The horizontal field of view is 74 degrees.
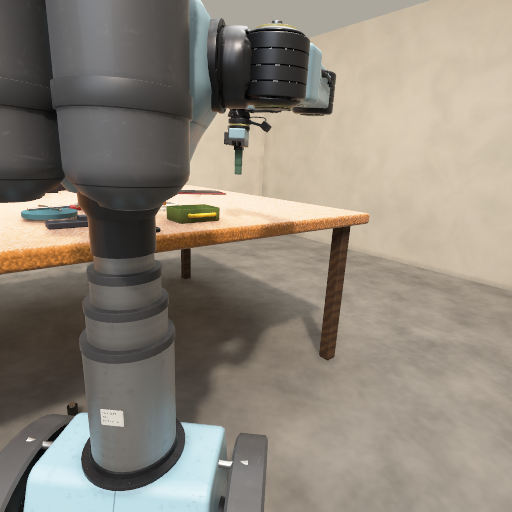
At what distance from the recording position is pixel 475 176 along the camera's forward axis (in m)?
2.928

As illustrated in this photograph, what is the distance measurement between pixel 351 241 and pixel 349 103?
1.538m

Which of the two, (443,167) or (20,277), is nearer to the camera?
(20,277)

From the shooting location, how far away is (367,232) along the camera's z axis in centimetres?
379.6

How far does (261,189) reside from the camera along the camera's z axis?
5021 mm

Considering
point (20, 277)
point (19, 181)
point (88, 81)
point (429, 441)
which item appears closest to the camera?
point (88, 81)

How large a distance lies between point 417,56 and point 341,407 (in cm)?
325.9

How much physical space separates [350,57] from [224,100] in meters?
3.851

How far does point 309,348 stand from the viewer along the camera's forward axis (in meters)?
1.795

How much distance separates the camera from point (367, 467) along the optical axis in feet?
3.603

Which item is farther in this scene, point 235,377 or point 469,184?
point 469,184

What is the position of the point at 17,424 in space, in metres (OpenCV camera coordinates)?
(-0.847, 0.599, 1.201)

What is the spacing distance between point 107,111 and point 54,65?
2.96 inches

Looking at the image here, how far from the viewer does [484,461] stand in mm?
1143

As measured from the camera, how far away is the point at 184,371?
1.548 m

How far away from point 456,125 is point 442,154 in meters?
0.257

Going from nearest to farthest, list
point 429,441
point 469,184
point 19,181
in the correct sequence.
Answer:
1. point 19,181
2. point 429,441
3. point 469,184

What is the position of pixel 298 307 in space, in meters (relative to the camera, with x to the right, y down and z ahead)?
(0.290, 0.351, 2.305)

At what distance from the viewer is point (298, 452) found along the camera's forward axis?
1142 mm

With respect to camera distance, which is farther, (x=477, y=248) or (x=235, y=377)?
(x=477, y=248)

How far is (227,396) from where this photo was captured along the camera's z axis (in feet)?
4.585

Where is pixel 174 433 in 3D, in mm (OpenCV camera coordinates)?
(-163, 356, 678)

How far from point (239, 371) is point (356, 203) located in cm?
282.7
